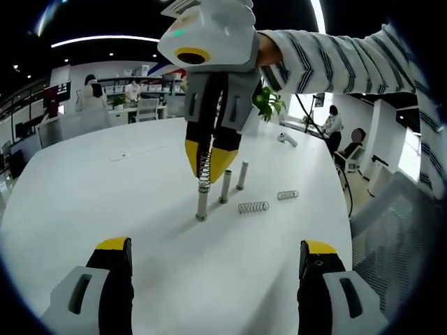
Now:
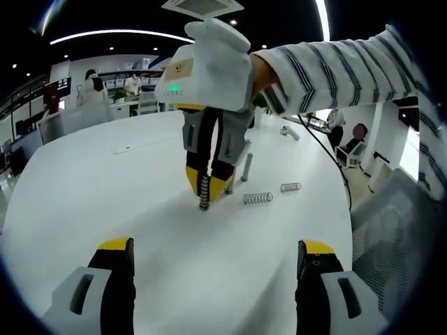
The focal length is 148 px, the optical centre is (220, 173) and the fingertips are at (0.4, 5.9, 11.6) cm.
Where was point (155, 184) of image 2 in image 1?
[153, 192]
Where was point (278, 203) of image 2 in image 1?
[275, 212]
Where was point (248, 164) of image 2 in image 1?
[243, 172]
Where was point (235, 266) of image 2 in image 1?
[231, 275]
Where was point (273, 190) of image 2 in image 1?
[269, 198]
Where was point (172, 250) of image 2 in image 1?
[172, 258]
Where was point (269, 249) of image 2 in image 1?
[266, 257]
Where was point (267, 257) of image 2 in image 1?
[266, 265]
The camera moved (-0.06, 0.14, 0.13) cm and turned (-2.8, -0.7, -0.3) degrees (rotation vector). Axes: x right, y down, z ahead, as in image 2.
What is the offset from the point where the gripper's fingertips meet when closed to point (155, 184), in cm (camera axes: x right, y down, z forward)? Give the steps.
Same point in image 1: (153, 192)
Lens distortion: small
Corrected for the turn = (153, 192) rotated by (2.8, 0.7, 0.3) degrees = (155, 184)
Disparity in x = 155 − 155 = 0 px, too small to triangulate
Estimated depth ≈ 25.5 cm
Right of the camera ≈ -12.0 cm
Down from the camera ≈ 2.0 cm
Offset = (right, down, depth) − fingertips = (-12.0, 2.0, 25.5) − (0.4, 5.9, 11.6) = (-12.4, -3.9, 13.9) cm
Between the fingers? no
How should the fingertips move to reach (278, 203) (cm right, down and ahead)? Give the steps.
Same point in image 1: (275, 212)
Lens distortion: small
Corrected for the turn = (275, 212) rotated by (2.8, 0.7, 0.3) degrees = (276, 205)
Disparity in x = 276 − 278 = -2 px, too small to triangulate
Estimated depth ≈ 24.9 cm
Right of the camera ≈ 10.6 cm
Down from the camera ≈ 5.5 cm
Offset = (right, down, depth) − fingertips = (10.6, 5.5, 24.9) − (0.4, 5.9, 11.6) = (10.2, -0.4, 13.3) cm
Between the fingers? no
